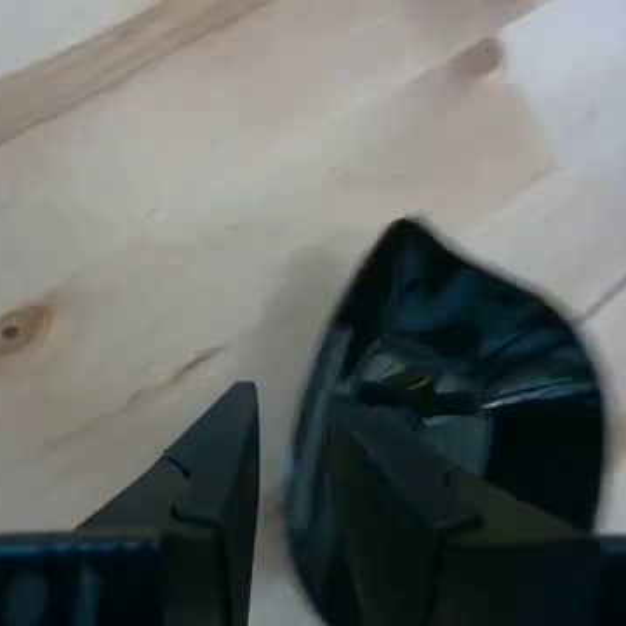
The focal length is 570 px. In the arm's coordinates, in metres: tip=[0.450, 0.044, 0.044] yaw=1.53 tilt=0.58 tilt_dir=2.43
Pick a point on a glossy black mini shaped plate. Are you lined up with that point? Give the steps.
Glossy black mini shaped plate: pixel (473, 372)
Where the gripper would land: (244, 408)
Error right in the image ≈ 0.047 m
Error up in the image ≈ 0.009 m
Image right, in the arm's axes = (cos(yaw), sin(yaw)) = (cos(1.53), sin(1.53)) = (0.041, 0.999)
Image up, in the arm's axes = (-sin(yaw), cos(yaw)) = (-0.999, 0.041)
Move = error right * image right + error up * image up = 0.047 * (0.041, 0.999) + 0.009 * (-0.999, 0.041) = (-0.007, 0.047) m
Goal = tip + move = (0.450, 0.044) + (-0.007, 0.047) = (0.443, 0.091) m
Distance to move = sqrt((-0.007)^2 + 0.047^2) = 0.048 m
Lined up (within 0.02 m)? 0.048 >= 0.02, so no
